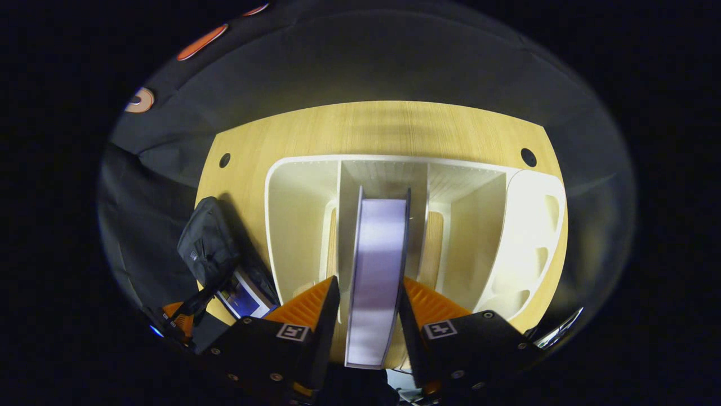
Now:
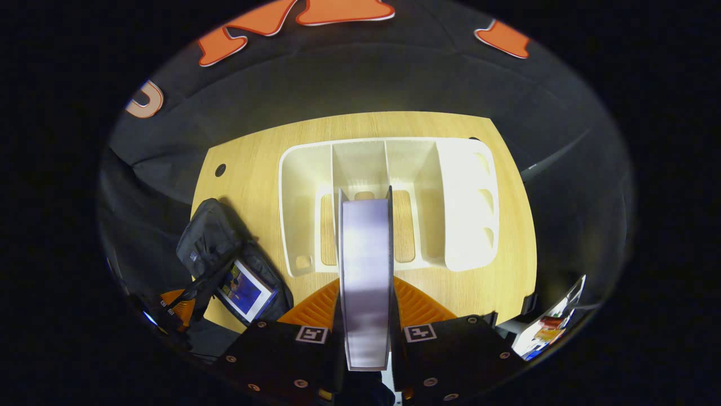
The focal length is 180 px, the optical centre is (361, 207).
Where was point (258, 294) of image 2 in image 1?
[257, 307]
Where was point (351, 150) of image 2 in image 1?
[372, 168]
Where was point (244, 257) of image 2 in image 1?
[244, 267]
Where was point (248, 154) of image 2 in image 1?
[254, 145]
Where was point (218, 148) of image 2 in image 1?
[225, 134]
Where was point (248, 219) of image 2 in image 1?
[249, 222]
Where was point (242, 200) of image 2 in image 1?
[244, 199]
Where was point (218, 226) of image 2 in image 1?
[216, 230]
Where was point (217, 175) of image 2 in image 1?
[221, 165]
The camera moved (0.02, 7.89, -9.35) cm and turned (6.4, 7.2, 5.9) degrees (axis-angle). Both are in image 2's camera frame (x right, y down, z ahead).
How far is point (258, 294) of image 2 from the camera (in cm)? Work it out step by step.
In image 1: (257, 307)
Lens distortion: too large to triangulate
Estimated depth: about 33.6 cm
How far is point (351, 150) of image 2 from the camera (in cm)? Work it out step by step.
In image 1: (372, 168)
Lens distortion: too large to triangulate
Estimated depth: about 27.3 cm
